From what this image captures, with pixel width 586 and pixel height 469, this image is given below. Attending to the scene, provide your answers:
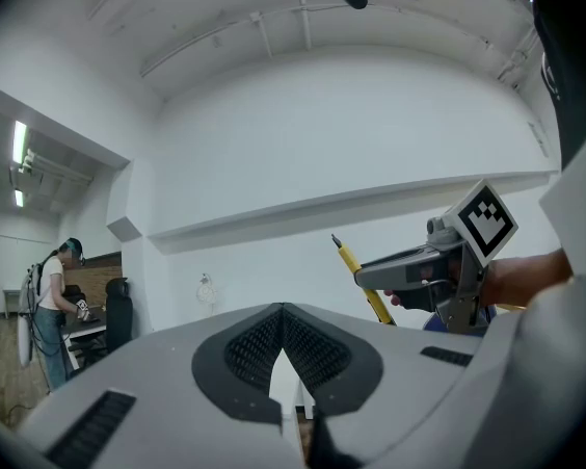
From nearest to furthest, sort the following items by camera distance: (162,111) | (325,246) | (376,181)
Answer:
(376,181), (325,246), (162,111)

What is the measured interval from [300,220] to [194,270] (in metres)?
0.855

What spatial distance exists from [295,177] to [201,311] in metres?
1.132

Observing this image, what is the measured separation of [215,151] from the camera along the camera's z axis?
915 mm

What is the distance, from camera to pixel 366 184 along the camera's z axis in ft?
2.492

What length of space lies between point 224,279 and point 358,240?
89.7 centimetres

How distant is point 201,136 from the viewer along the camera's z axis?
95.8 cm

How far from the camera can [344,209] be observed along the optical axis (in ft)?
3.072

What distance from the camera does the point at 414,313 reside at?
0.794 meters

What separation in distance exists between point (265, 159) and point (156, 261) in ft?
3.794

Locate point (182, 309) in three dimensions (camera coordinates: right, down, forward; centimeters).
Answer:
(-86.3, 60.5, 100.6)

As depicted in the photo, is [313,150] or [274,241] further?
[274,241]

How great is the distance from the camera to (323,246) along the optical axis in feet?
3.047

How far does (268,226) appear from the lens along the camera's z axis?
3.230 ft

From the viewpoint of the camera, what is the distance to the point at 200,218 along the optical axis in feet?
2.850

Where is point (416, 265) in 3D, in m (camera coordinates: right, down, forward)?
(0.132, 0.034, 0.145)

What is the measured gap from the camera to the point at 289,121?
86.6cm

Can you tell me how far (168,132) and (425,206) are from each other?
2.182 metres

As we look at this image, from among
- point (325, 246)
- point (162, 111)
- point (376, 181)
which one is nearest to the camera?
point (376, 181)

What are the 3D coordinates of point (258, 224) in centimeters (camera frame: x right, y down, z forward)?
(-22.6, -6.7, 99.5)

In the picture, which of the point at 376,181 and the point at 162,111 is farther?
the point at 162,111

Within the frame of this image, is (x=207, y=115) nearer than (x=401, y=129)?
No

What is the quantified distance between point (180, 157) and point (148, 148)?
494 mm
